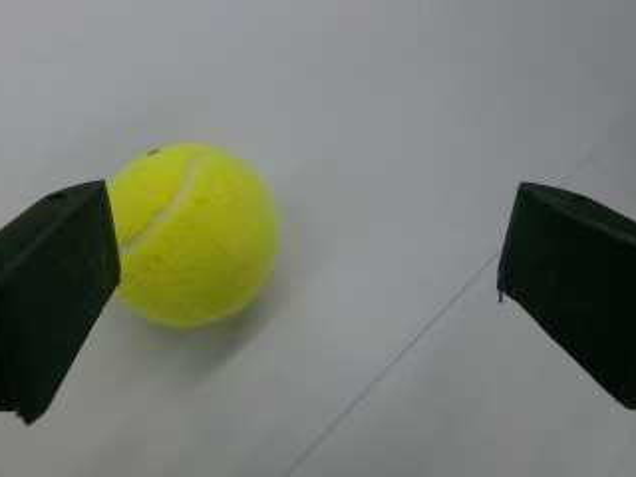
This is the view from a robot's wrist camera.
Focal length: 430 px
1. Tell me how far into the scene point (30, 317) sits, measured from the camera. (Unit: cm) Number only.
6.2
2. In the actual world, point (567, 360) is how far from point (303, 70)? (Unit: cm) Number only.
19.9
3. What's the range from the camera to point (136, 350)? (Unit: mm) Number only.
163
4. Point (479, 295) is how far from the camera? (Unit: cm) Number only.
20.9
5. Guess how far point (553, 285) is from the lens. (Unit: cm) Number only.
8.5
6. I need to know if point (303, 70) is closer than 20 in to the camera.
Yes.
